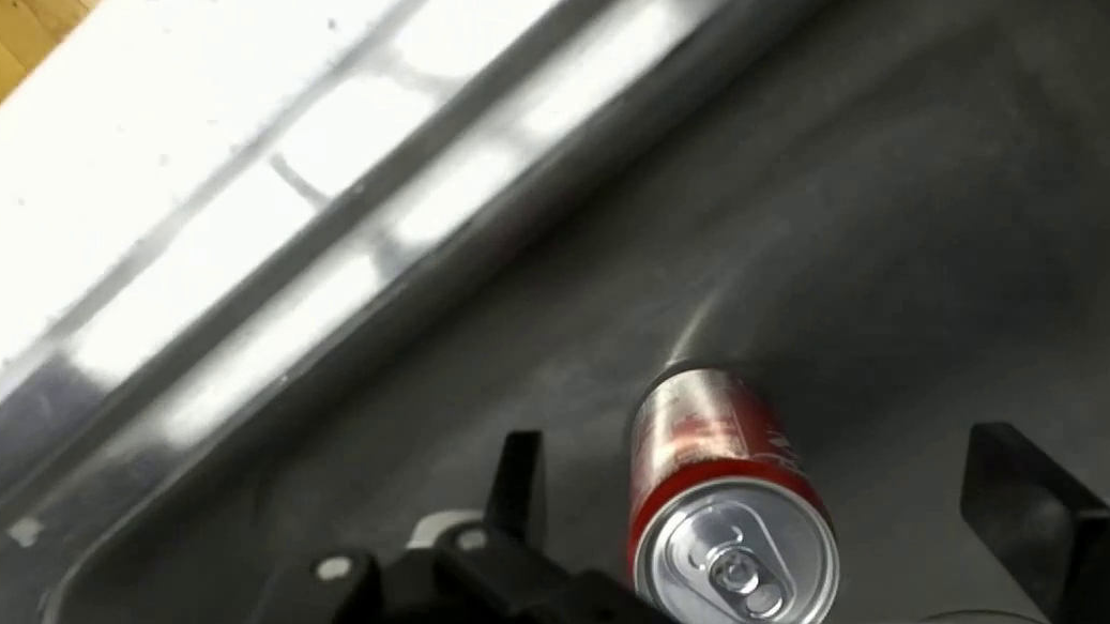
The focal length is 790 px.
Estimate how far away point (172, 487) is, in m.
0.191
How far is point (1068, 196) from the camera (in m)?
0.278
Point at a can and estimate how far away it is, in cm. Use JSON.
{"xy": [731, 533], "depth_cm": 21.0}
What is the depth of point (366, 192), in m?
0.162
